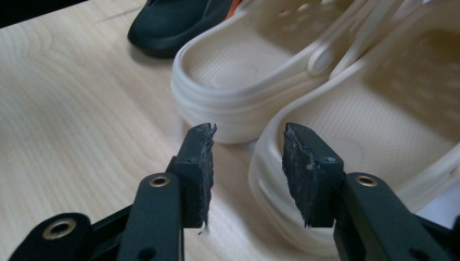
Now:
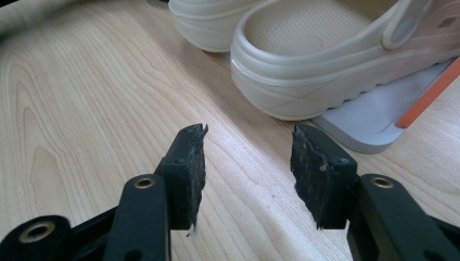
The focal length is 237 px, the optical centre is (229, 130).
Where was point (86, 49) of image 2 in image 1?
[50, 122]
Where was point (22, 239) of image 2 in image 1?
on the gripper
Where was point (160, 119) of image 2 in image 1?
hidden
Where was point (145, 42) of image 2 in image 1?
[132, 115]
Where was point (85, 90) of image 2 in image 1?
[50, 191]
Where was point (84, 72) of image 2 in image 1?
[48, 159]
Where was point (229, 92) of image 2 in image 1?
[250, 196]
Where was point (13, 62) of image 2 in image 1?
out of view
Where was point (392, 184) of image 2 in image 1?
on the gripper
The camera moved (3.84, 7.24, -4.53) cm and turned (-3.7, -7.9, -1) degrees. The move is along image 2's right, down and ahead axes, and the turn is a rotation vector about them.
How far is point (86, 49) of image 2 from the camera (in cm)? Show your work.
Match in image 1: (50, 122)
Lens distortion: small
Corrected for the turn = (50, 122) rotated by (3.7, 7.9, 1) degrees = (96, 105)
Disparity in y = 105 - 49 = 56 px
Pixels from centre = 105 - 130 = -25 px
Depth = (focal length · move down - pixels from centre · move ahead) / disparity = (237 · 7.24 - (-25) · (-4.53)) / 56 = (1715.88 - 113.25) / 56 = 1602.63 / 56 = 28.6 cm
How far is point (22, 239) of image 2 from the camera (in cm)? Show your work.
Match in image 1: it moves with the camera, so can't triangulate
Estimated depth ≈ 5.2 cm
